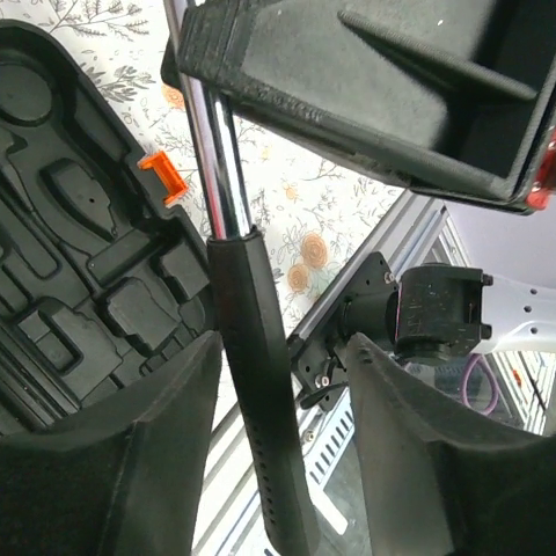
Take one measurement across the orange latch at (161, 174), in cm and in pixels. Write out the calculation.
Physical size ≈ 4.0 cm
Edge pixels: (148, 155), (179, 198)
Apparent size = √((179 − 148)² + (198 − 155)²) = 53 px
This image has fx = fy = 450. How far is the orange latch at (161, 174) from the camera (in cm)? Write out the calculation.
Distance from the camera = focal length × physical size ÷ apparent size = 450 × 4.0 ÷ 53 = 34.0 cm
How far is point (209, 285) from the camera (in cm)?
35.6
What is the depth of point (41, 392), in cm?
25.6
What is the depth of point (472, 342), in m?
0.373
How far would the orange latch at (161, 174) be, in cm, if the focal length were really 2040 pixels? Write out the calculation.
Distance from the camera = focal length × physical size ÷ apparent size = 2040 × 4.0 ÷ 53 = 154.0 cm
